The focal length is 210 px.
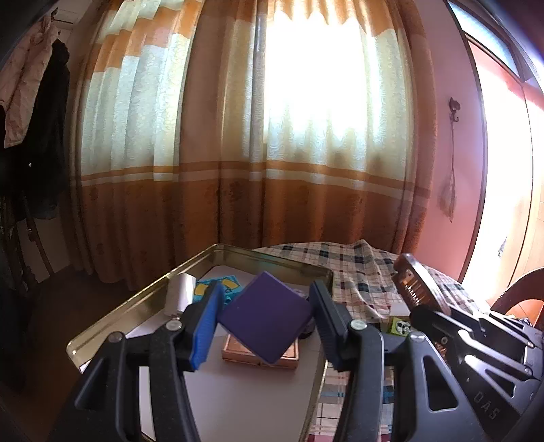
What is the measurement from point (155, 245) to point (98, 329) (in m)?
0.85

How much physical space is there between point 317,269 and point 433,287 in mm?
195

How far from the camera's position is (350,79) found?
1.936ft

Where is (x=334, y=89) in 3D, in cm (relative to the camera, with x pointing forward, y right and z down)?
(61.5, 22.6, -47.3)

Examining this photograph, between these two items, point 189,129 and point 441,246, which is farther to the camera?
point 441,246

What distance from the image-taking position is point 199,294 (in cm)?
22.2

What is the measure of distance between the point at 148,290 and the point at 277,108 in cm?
67.2

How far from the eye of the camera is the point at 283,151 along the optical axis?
0.69 m

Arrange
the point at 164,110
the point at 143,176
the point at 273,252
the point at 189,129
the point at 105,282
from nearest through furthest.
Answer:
the point at 273,252
the point at 189,129
the point at 164,110
the point at 143,176
the point at 105,282

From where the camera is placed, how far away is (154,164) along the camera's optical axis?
76.3cm

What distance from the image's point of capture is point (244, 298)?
10.2 centimetres

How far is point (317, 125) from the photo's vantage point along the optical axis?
0.65 metres

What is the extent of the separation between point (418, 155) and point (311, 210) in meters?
0.45

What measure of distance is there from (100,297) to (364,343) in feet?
4.77

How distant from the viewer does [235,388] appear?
13.8 centimetres

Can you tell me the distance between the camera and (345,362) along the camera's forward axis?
0.06m

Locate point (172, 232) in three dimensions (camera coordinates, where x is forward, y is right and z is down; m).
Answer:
(0.833, -0.430, 0.045)

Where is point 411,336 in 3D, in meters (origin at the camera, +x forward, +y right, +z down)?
(0.061, 0.058, 0.046)

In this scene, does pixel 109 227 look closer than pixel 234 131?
No

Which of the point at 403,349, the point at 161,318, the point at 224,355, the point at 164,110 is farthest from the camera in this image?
the point at 164,110

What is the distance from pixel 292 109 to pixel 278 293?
0.71m

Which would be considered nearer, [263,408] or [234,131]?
[263,408]

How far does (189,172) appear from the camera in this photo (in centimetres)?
66.1
